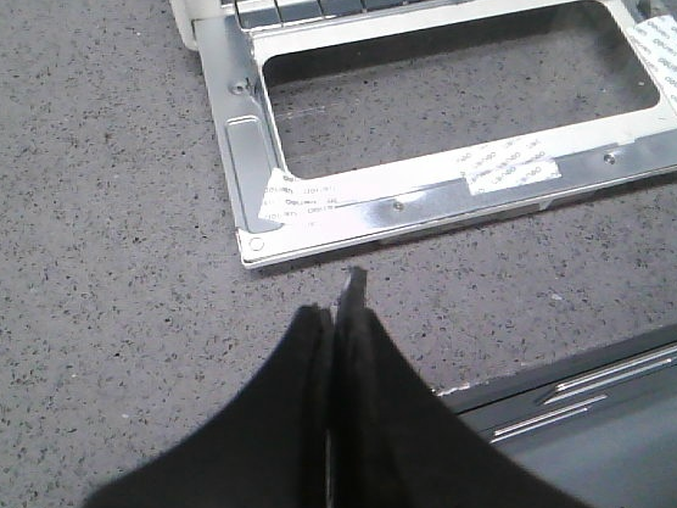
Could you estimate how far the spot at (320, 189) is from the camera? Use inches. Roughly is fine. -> 12 in
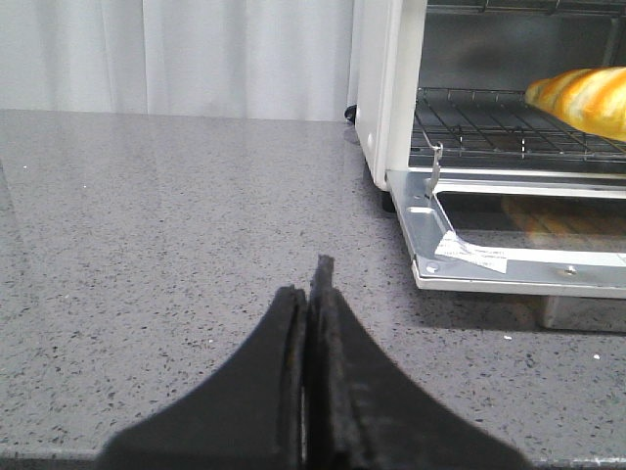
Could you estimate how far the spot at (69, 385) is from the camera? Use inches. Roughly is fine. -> 9 in
